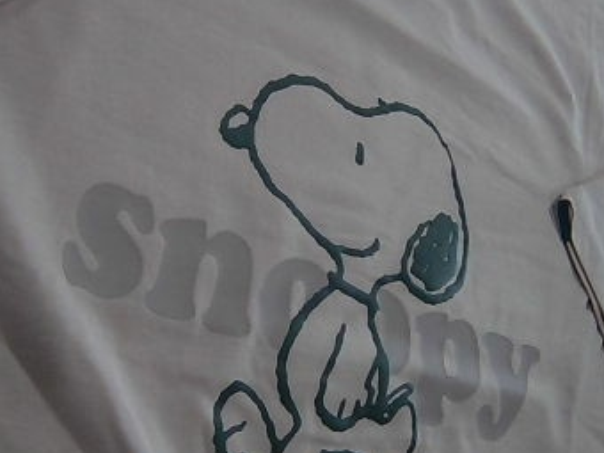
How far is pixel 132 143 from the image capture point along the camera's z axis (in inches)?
10.42

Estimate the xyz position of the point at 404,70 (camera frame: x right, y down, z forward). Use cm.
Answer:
(4.3, -6.5, 34.5)

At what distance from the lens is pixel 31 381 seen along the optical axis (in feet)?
0.757

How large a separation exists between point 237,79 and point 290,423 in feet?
0.397

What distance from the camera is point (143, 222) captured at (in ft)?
0.858

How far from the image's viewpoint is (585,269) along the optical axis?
0.391 metres

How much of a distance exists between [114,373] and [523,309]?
0.192 meters

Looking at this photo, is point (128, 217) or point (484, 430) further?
point (484, 430)

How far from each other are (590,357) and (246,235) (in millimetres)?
194

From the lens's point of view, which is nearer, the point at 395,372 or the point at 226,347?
the point at 226,347

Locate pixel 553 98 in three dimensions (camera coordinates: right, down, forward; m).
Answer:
(0.123, -0.063, 0.403)

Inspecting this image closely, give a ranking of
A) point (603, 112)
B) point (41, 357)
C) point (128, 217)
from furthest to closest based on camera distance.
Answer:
point (603, 112) > point (128, 217) > point (41, 357)

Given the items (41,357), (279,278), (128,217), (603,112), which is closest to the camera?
(41,357)

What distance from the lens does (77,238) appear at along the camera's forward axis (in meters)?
0.248

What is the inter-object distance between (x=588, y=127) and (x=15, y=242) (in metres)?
0.296

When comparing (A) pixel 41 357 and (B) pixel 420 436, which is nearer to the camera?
(A) pixel 41 357

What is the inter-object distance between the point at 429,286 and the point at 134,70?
0.465ft

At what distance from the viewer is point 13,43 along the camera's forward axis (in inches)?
9.74

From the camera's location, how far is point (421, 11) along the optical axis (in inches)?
14.10

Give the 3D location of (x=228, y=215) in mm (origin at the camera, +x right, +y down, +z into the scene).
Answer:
(-25, -4, 281)

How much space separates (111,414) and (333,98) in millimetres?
147

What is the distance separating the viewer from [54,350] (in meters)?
0.235

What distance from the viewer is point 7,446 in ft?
0.735
